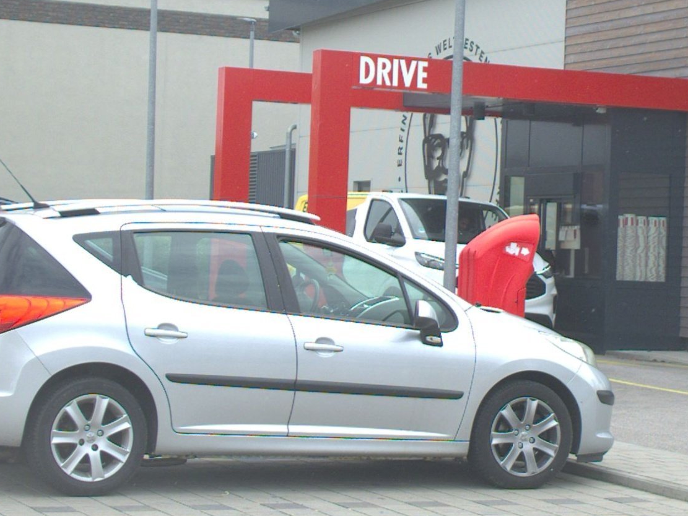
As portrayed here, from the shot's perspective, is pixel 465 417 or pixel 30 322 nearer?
pixel 30 322

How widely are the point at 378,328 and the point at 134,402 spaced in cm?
140

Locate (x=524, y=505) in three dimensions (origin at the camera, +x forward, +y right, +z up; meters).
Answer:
(11.34, 0.96, -1.31)

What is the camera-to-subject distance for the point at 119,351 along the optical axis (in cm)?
1074

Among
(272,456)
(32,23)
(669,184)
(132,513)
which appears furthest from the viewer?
(32,23)

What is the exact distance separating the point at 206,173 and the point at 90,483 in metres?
39.4

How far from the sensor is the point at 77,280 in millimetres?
10632

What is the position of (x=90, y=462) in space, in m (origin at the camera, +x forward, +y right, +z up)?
(10.67, -1.27, -1.02)

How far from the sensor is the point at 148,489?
11.3 meters

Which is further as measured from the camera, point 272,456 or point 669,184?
point 669,184

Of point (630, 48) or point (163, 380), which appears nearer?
point (163, 380)

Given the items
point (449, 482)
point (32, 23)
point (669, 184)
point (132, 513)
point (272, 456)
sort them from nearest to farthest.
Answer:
1. point (132, 513)
2. point (272, 456)
3. point (449, 482)
4. point (669, 184)
5. point (32, 23)

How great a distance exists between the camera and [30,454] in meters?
11.0

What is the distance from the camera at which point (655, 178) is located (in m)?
28.1

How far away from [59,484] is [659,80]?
16922 millimetres

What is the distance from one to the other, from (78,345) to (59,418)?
1.22 feet

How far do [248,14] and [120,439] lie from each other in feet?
131

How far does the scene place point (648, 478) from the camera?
12199 mm

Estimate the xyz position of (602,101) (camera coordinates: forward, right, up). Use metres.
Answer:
(26.10, 3.19, 1.91)

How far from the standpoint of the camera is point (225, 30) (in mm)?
49920

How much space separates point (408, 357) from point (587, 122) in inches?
652

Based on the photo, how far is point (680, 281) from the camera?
89.3 ft

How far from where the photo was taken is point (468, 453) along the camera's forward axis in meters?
11.6
